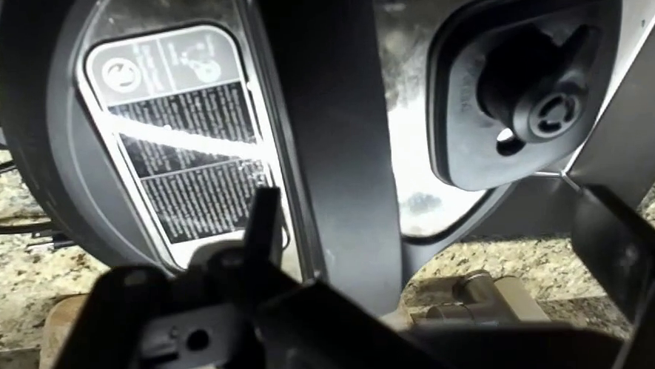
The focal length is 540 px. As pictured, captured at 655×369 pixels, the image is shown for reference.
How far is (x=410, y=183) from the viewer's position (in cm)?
22.2

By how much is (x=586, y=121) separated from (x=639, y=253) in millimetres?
82

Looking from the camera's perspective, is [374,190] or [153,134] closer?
[374,190]

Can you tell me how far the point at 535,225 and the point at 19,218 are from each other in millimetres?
601

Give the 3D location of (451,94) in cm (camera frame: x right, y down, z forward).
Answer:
(4.3, -3.1, 18.7)

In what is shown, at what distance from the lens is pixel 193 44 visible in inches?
6.58

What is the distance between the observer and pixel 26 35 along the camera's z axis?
0.16 meters

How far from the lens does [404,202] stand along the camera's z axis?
8.97 inches

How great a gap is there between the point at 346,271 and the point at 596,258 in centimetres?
7.2

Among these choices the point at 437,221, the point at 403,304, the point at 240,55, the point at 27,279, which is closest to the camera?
the point at 240,55

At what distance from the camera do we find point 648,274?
127 millimetres

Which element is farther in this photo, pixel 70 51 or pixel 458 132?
pixel 458 132

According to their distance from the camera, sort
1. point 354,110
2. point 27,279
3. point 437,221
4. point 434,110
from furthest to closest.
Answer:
point 27,279 → point 437,221 → point 434,110 → point 354,110

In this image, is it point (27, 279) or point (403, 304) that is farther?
point (403, 304)

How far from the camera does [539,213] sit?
2.468ft

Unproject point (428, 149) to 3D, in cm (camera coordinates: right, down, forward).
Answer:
(4.0, -1.4, 21.3)

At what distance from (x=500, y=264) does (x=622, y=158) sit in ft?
0.70

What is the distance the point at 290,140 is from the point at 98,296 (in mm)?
62

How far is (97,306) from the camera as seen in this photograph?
0.10 meters

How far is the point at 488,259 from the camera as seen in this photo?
715 mm

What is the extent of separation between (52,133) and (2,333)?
433 mm

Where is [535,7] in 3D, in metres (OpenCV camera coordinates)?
(0.069, -0.059, 0.177)

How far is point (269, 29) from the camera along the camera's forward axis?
134 millimetres
